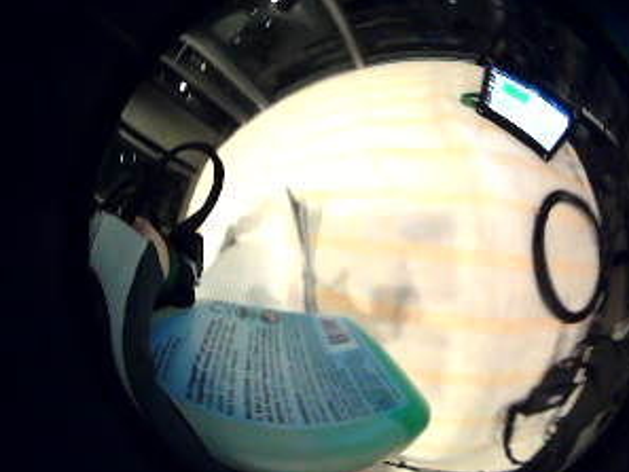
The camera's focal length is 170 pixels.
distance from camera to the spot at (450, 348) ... 106 mm
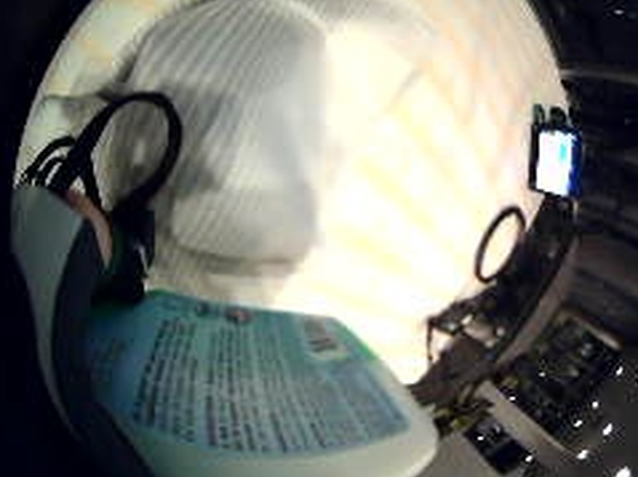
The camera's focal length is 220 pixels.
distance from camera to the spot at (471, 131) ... 207 mm
